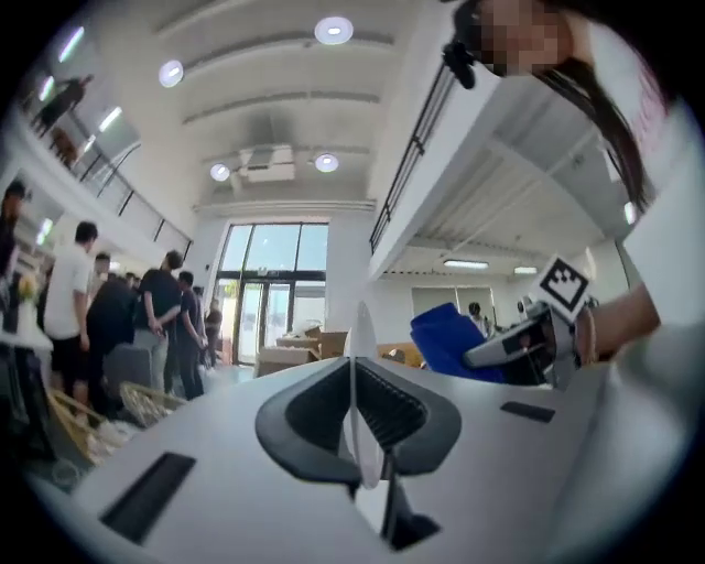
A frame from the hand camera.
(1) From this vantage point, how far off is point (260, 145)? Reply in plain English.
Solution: 321 cm.
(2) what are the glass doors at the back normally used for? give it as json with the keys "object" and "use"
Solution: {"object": "glass doors", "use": "going in and out of the building"}
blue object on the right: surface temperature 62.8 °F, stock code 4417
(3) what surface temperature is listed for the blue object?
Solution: 62.8 °F
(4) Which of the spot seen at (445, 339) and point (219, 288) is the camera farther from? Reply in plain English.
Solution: Point (219, 288) is the more distant one.
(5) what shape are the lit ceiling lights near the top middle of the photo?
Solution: they look round, like glowing discs.
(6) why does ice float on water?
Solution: ice is less dense than liquid water, so it floats.
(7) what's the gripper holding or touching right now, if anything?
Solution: a thin white object seen edge-on
